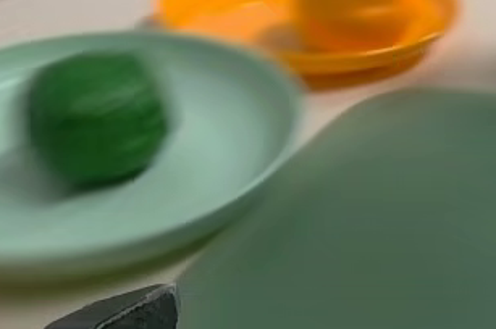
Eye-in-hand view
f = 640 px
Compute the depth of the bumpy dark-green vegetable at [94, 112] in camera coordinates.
Estimated at 24.8 cm.
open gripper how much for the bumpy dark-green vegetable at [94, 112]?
I'd estimate 5.3 cm.
